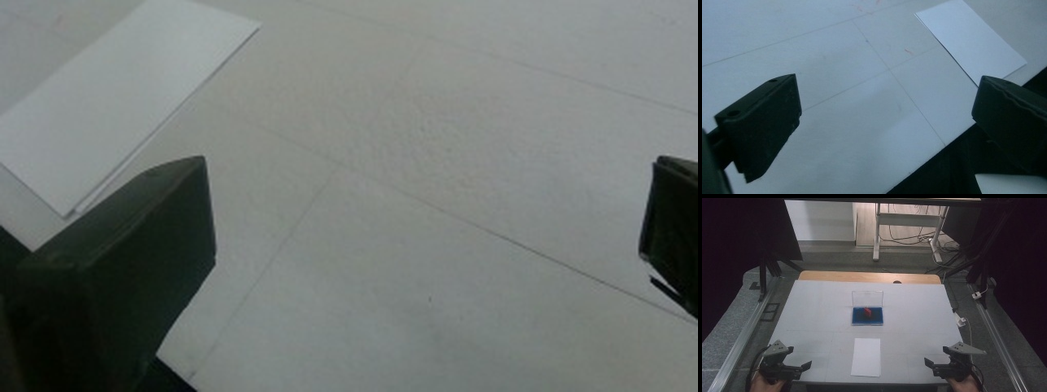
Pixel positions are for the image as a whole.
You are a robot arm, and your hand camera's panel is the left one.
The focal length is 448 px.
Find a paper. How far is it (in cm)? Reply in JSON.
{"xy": [120, 101], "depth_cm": 26.6}
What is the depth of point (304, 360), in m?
0.169
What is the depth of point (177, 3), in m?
0.313
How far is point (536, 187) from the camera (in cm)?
19.4
